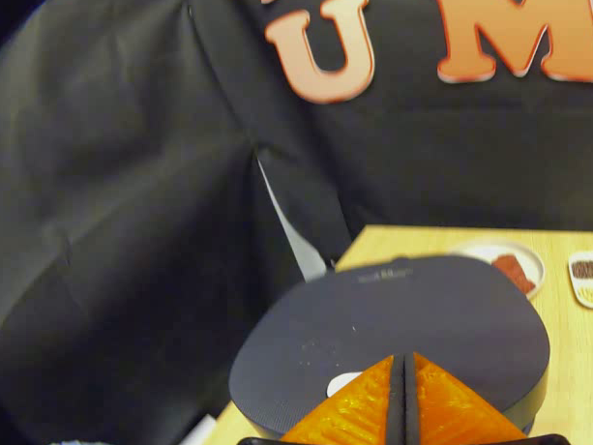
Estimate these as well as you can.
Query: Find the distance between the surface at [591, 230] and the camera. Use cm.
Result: About 42.5 centimeters.
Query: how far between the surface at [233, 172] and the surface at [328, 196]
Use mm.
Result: About 322 millimeters.
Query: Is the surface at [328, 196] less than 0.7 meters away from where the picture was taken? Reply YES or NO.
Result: NO.
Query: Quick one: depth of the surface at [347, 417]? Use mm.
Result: About 91 millimeters.
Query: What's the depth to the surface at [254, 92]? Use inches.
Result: About 34.8 inches.
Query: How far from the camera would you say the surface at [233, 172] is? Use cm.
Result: About 96.0 centimeters.
